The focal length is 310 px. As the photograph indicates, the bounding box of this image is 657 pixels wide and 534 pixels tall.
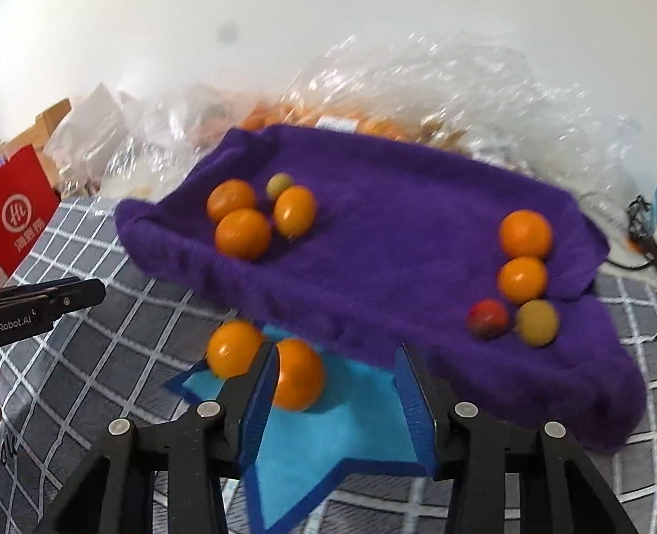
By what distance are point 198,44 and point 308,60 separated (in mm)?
215

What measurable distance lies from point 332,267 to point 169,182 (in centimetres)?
23.0

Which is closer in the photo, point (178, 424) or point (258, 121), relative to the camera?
point (178, 424)

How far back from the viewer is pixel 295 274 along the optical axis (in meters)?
0.205

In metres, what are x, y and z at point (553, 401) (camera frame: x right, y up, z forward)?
(0.106, -0.063, 0.108)

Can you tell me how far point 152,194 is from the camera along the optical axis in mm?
303

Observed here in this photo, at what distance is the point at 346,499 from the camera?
0.370ft

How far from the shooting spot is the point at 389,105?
0.337 meters

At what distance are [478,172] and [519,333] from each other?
16.4cm

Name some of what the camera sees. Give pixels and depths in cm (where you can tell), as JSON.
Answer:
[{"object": "small green fruit", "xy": [280, 185]}, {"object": "yellow fruit", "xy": [538, 322], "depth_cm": 14.5}, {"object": "purple towel", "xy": [406, 242], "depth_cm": 22.2}, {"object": "red bag", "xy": [13, 212]}, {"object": "red fruit", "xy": [487, 318], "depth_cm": 15.2}]

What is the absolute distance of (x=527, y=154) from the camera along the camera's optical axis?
0.858 ft

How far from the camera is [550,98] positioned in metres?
0.240

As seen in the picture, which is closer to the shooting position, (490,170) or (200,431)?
(200,431)

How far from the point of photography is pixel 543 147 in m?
0.276

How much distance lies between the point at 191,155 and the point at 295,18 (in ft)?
0.835

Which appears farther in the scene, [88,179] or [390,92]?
[88,179]

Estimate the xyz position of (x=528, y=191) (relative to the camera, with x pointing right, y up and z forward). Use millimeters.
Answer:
(182, 69, 234)

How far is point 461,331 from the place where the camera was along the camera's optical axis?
165 mm
